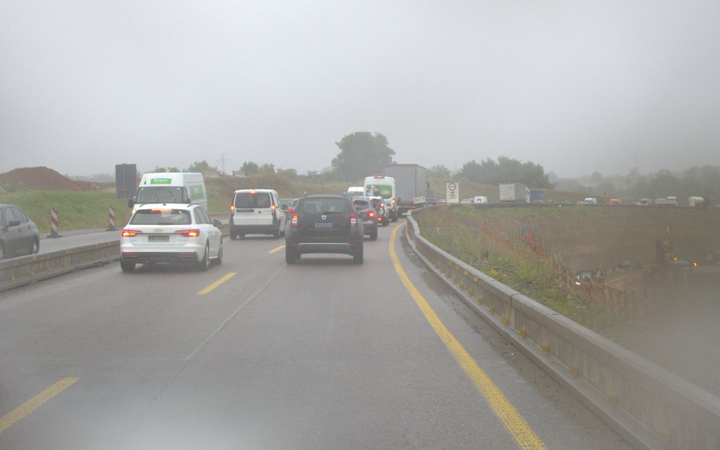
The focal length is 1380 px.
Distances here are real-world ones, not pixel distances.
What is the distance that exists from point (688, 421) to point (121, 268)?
21.3 m

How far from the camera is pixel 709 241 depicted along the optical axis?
24.1ft

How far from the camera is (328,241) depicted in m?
30.9

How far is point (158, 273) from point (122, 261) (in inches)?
203

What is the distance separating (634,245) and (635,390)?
84cm

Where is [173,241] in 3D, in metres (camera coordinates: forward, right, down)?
(27.50, -3.73, 0.33)

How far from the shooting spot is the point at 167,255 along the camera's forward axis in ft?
90.3

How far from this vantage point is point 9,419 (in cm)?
954

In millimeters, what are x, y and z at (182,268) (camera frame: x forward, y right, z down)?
(27568, -3545, 874)

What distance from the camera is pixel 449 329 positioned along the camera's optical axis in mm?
16122

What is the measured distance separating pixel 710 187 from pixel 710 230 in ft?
0.74

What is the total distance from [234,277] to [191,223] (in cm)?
194

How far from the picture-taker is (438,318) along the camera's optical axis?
17596 mm

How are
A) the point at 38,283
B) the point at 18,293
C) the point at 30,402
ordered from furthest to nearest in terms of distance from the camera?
the point at 38,283, the point at 18,293, the point at 30,402

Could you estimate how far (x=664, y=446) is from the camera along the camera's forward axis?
25.1 feet

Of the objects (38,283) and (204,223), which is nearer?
(38,283)

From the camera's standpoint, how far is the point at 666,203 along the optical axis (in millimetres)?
7526

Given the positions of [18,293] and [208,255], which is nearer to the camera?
[18,293]

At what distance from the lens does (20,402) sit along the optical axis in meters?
10.4

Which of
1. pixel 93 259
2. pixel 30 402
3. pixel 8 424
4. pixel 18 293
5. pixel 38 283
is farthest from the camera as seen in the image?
pixel 93 259

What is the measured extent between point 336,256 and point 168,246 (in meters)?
4.86

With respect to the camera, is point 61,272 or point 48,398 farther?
point 61,272

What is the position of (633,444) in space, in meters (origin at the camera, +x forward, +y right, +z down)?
(8.67, 1.72, 1.37)
